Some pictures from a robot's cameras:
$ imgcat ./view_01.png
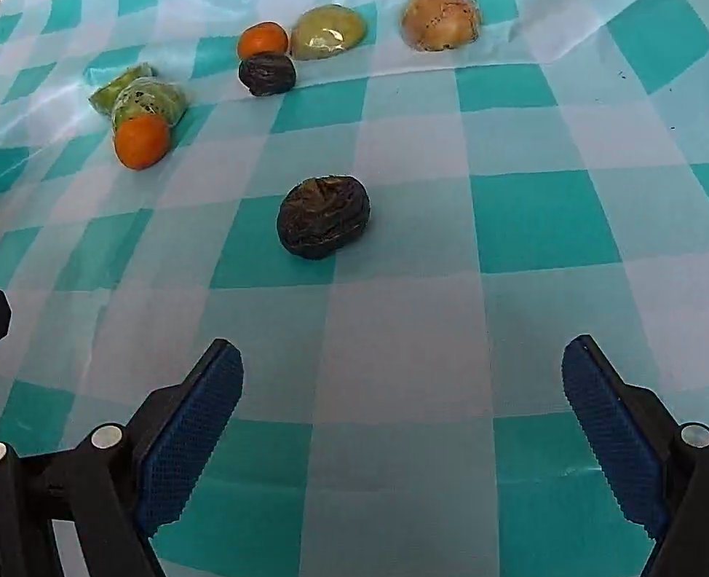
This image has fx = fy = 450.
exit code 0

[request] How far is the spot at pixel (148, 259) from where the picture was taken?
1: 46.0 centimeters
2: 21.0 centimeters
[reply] 2
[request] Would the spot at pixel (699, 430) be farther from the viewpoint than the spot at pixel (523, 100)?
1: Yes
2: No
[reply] 2
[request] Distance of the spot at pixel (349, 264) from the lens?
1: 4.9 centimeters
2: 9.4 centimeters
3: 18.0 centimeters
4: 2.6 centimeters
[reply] 3
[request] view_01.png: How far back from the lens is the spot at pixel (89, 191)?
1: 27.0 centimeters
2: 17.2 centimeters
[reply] 1
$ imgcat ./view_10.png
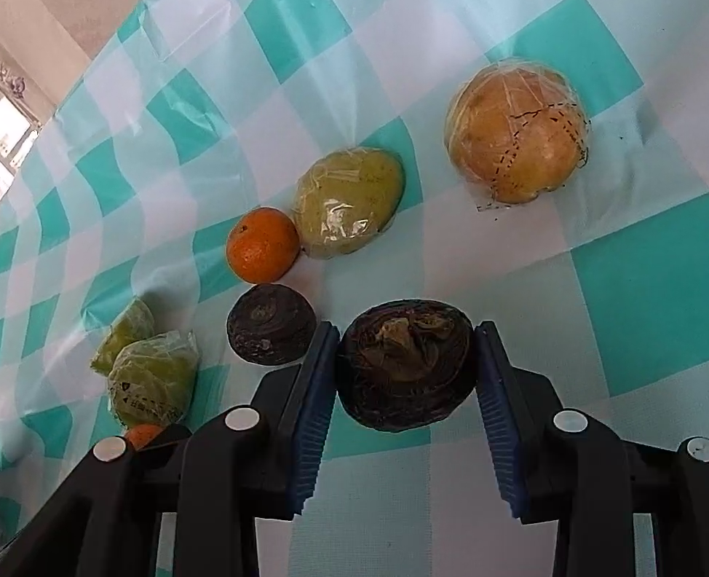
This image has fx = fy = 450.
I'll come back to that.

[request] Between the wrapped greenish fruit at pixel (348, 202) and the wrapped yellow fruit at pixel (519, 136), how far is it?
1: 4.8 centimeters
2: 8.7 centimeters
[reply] 2
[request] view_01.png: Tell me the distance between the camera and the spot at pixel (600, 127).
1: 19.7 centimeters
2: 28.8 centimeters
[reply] 1
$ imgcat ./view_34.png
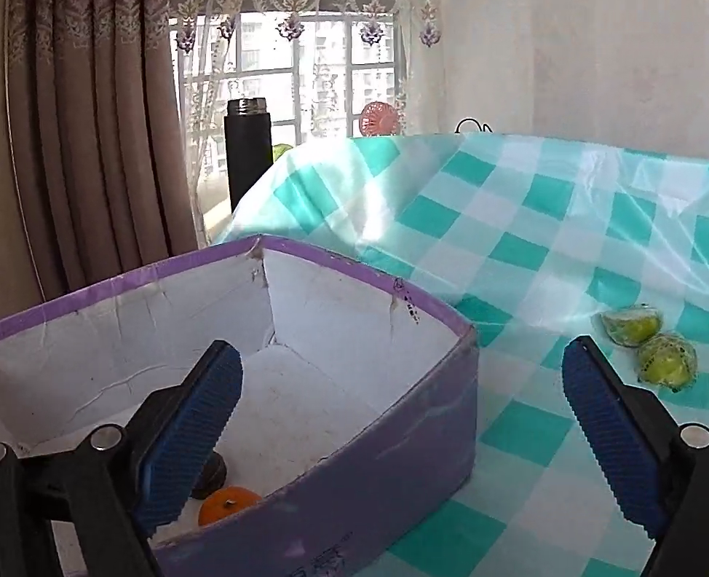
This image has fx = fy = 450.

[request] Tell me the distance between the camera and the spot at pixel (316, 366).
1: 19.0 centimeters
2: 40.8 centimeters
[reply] 2
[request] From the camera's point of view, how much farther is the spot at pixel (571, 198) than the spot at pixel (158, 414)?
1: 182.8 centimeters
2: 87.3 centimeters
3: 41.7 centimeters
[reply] 3
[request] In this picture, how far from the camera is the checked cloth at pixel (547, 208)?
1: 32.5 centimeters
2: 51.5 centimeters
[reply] 2
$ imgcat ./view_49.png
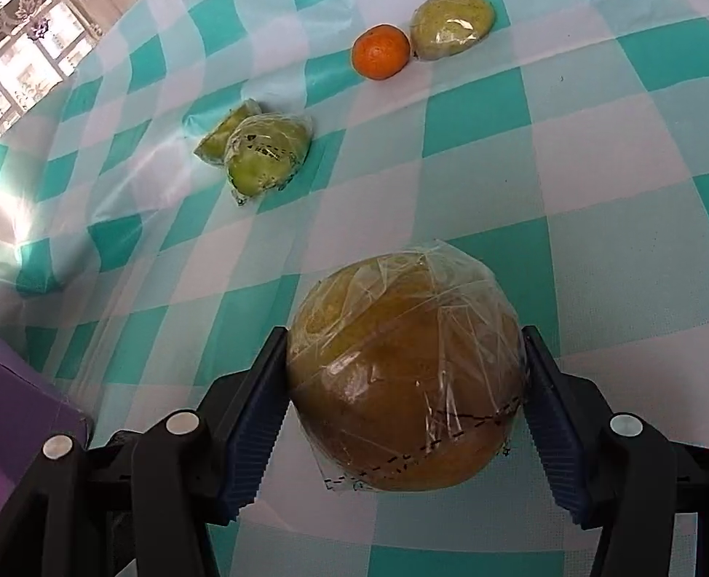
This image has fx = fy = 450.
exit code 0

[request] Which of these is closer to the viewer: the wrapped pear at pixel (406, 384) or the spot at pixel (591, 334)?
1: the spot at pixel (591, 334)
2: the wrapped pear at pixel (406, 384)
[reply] 2
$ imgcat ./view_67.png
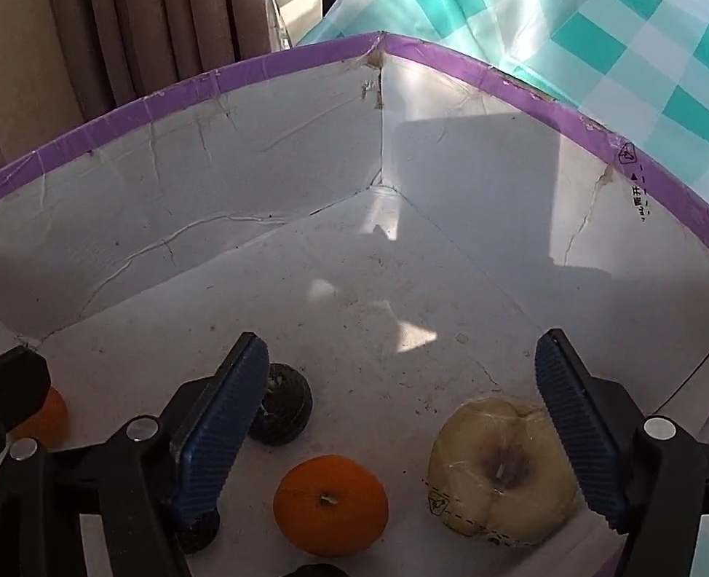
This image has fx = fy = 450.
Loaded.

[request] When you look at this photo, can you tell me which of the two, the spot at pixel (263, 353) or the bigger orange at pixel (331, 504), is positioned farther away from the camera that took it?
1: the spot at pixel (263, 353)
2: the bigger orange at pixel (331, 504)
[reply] 2
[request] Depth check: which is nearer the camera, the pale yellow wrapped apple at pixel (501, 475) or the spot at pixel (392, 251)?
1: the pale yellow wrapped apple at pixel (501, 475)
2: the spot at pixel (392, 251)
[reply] 1
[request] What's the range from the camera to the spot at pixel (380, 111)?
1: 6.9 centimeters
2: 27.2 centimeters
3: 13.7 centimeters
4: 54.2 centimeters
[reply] 2
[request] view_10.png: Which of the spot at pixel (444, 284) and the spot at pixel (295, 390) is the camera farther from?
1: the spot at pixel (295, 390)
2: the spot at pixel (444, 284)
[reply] 2
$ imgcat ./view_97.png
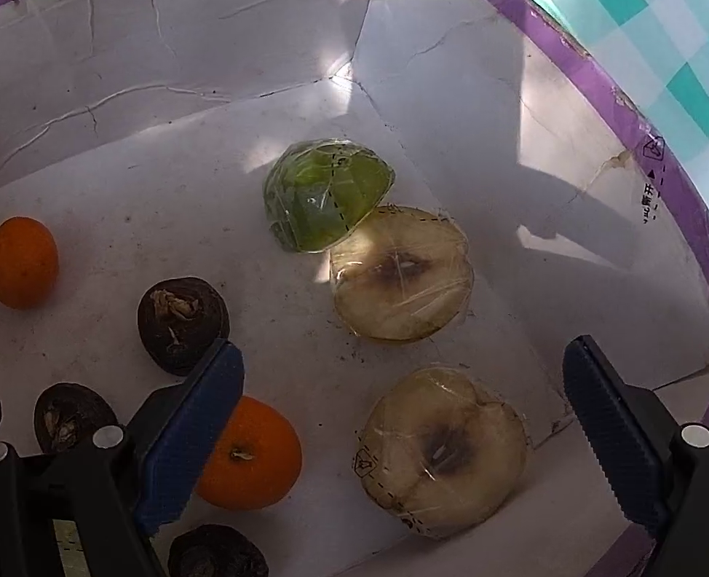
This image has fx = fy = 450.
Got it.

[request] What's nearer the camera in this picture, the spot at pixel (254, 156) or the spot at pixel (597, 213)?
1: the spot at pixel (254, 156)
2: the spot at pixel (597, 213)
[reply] 2
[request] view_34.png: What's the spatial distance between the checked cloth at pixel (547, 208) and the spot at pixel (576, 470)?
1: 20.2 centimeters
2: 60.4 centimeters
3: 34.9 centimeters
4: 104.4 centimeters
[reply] 3
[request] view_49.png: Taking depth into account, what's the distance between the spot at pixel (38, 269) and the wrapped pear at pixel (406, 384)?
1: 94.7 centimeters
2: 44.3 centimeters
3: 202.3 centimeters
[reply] 2
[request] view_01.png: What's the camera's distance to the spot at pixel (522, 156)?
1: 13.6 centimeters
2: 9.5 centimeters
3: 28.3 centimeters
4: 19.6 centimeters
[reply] 4
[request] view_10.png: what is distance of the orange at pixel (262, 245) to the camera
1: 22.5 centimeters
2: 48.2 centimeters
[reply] 1
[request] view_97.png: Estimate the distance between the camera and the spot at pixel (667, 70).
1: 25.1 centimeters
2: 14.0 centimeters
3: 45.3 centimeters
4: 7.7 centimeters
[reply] 1
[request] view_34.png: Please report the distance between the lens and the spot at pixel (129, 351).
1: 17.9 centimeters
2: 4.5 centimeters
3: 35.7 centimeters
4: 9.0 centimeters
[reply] 3
